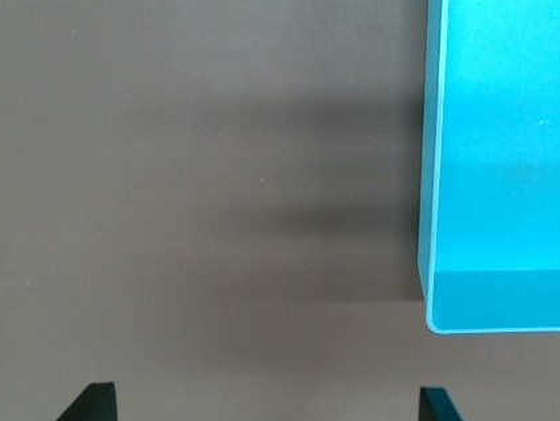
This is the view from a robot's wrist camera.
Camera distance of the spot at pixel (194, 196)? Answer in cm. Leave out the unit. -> 51.8
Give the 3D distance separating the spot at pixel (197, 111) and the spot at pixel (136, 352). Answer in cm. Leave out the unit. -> 28.2
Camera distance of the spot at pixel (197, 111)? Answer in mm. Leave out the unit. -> 490
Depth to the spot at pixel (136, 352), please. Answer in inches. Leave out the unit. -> 23.0
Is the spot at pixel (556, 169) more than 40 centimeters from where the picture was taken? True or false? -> True.
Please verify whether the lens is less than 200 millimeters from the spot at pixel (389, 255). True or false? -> False.
